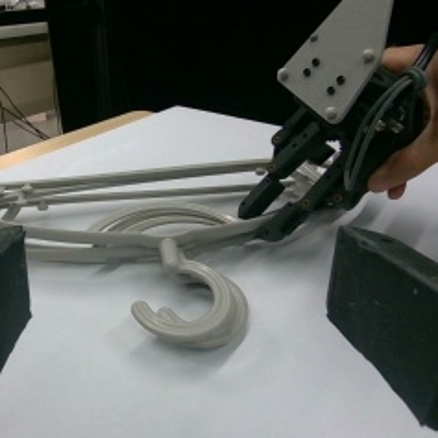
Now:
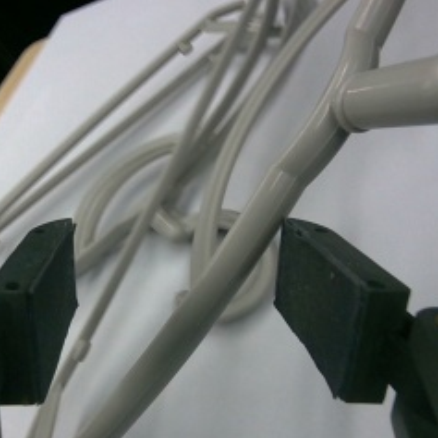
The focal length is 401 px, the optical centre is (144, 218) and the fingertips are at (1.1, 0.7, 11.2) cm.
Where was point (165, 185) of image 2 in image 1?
[187, 237]
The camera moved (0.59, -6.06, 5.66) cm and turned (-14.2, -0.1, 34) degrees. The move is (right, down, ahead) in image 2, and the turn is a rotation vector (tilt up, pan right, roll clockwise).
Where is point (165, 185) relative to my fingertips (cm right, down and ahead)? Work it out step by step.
In image 1: (187, 237)
Lens distortion: small
With the camera's turn undone = (187, 237) rotated by (14.2, 0.1, -34) degrees = (163, 114)
Disparity in y = 114 − 185 = -71 px
Pixels from centre = 114 − 218 = -104 px
Depth = (focal length × move down − pixels from centre × move ahead) ÷ disparity = (401 × (-6.06) − (-104) × 5.66) ÷ (-71) = (-2430.06 − (-588.64)) ÷ (-71) = -1841.42 ÷ (-71) = 25.9 cm
Right of the camera = (x − centre x) × depth ÷ focal length = (165 − 144) × 25.9 ÷ 401 = 1.4 cm
Down from the camera = (y − centre y) × depth ÷ focal length = (185 − 218) × 25.9 ÷ 401 = -2.1 cm
Offset = (right, down, depth) − fingertips = (1.4, -2.1, 25.9) − (1.1, 0.7, 11.2) = (0.3, -2.8, 14.7) cm
Between the fingers? no
